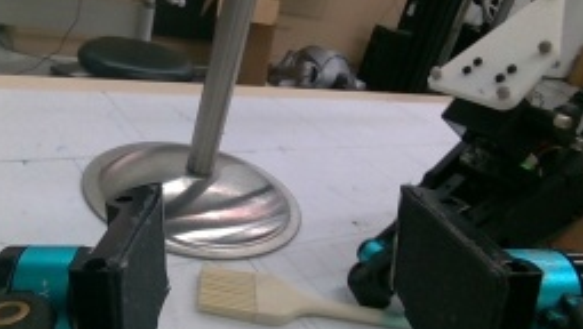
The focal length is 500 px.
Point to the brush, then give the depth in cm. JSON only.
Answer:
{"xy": [264, 302], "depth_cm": 25.7}

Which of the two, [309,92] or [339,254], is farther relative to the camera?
[309,92]

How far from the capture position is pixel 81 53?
1.26 metres

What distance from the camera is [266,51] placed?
2.48 m

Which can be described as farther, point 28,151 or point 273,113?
point 273,113

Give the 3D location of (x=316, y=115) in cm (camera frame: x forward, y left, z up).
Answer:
(57.0, -2.6, 5.4)

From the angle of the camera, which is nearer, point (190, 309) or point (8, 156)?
point (190, 309)

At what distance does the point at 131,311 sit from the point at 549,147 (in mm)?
252

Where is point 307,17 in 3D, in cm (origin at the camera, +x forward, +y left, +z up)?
(320.1, -8.7, 91.6)

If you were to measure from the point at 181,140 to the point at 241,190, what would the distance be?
0.10 m

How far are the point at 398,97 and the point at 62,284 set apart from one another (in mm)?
720

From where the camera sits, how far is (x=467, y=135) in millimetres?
290

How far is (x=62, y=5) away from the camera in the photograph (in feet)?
6.15

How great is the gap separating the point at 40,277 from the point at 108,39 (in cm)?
147.6

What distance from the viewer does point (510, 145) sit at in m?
0.27

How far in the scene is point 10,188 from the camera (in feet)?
0.93

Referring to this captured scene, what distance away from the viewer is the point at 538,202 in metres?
0.26

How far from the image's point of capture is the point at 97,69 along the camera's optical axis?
4.036 ft
